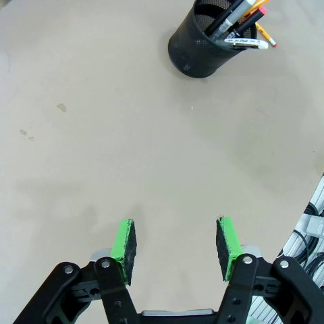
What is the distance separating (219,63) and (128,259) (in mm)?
249

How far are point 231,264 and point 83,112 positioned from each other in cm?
24.9

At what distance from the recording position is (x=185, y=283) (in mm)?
325

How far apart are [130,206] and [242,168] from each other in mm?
171

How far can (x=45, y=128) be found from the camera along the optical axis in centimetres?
27.7

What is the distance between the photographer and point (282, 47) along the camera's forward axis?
37.1 cm

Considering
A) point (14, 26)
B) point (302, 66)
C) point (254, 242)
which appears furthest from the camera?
point (302, 66)

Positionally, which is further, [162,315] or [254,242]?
[254,242]

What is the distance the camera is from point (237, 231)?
0.345 meters

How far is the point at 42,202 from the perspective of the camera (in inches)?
10.86

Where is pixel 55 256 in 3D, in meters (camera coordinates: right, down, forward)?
(-0.139, 0.122, 0.279)

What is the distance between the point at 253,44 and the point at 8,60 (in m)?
0.302

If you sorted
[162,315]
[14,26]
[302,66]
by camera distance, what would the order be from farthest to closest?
[302,66]
[14,26]
[162,315]

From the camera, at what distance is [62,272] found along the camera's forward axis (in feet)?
0.318

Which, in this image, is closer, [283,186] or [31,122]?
[31,122]

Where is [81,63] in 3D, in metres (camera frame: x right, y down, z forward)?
(-0.104, -0.126, 0.287)

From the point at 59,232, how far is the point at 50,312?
222 mm

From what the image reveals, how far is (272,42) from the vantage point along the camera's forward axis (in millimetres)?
356

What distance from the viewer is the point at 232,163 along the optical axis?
34.2 centimetres

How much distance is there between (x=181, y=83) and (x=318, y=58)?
1.057 feet

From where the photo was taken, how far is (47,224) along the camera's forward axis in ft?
0.910

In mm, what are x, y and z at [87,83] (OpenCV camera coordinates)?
(-95, -99, 290)

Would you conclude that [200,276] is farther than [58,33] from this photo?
Yes
